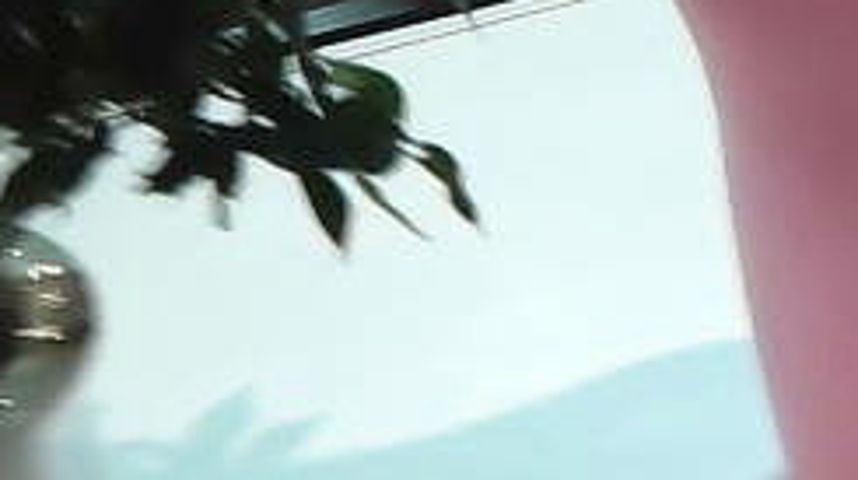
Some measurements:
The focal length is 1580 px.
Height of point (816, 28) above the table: 19.2 centimeters
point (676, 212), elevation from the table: 0.0 centimeters
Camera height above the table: 34.6 centimeters
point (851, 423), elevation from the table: 6.1 centimeters
